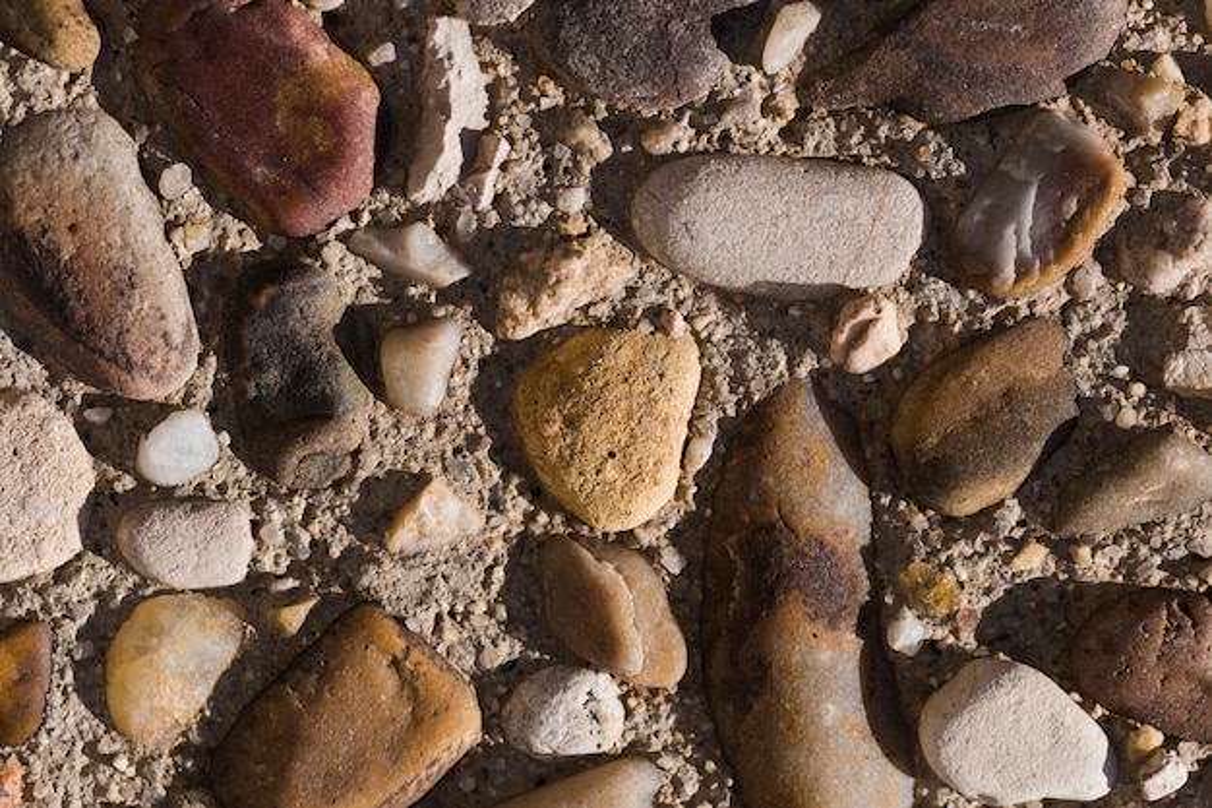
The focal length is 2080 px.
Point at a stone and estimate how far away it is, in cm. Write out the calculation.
Pixel: (759, 221)
Edge pixels: (632, 214), (922, 233)
Span in the image = sqrt((922 - 632)**2 + (233 - 214)**2) = 291 px
True span ~ 3.2 cm
Distance = focal length * true span / span in the image = 2080 * 3.2 / 291 = 22.9 cm
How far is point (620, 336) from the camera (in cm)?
23.1
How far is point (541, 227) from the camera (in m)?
0.23
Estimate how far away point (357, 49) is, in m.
0.23
